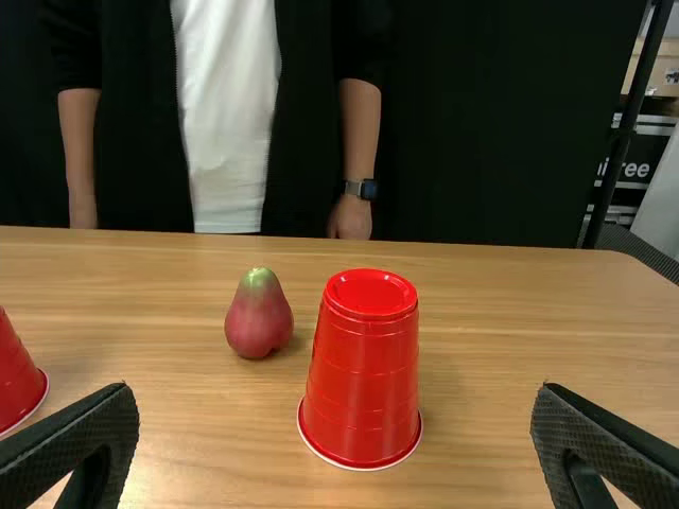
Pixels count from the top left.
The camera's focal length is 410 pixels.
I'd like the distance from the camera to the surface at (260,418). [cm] Depth: 32 cm.
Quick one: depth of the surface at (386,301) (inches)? Close to 10 in.
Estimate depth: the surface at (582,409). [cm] Depth: 8 cm.
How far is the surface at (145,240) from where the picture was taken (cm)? Looks like 61 cm.
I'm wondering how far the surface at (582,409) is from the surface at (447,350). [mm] It's about 338 mm.
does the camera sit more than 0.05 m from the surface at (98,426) yes
